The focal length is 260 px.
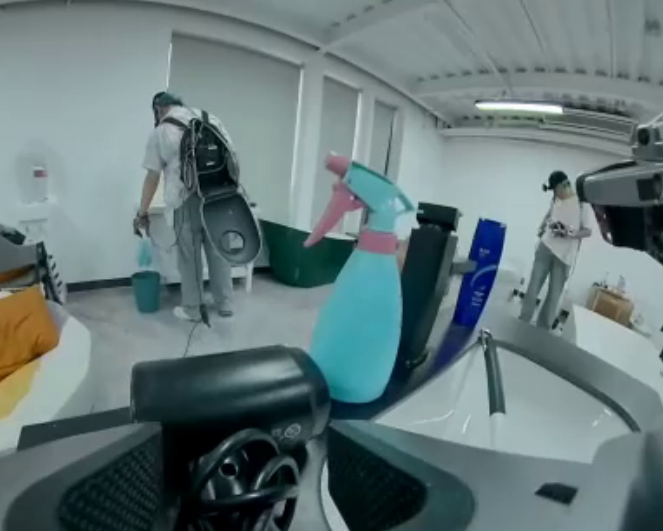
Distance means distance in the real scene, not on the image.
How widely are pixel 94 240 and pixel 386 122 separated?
173.58 inches

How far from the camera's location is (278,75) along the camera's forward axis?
2805 millimetres

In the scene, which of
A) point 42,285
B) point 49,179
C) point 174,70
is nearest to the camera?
point 42,285

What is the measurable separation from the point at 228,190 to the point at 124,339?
1.235 metres

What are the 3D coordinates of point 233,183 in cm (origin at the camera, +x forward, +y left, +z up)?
(148.4, 57.1, 51.5)

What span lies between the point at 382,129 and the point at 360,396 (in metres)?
4.619

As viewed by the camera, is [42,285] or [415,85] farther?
[415,85]

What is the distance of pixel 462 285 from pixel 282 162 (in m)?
3.127

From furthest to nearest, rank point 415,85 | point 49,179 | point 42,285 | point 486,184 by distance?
1. point 486,184
2. point 415,85
3. point 49,179
4. point 42,285

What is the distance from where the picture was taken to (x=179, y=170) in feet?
4.577

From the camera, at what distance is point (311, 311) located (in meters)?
2.383

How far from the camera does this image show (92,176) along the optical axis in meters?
1.668

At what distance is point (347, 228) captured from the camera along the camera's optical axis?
4.135 m

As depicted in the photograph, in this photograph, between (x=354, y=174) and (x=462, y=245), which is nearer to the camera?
(x=354, y=174)

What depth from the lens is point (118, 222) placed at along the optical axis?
194.1cm

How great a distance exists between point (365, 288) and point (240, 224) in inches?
56.20

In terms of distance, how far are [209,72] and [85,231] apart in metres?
2.075

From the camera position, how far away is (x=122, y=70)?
1.596 meters

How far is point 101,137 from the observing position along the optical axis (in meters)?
1.645

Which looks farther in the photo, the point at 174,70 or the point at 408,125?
the point at 408,125

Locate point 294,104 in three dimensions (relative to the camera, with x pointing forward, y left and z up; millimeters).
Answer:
(3067, 375, 2031)

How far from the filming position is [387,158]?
442.0 centimetres

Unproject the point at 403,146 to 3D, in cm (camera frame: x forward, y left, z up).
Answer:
(433.8, -124.6, 196.1)
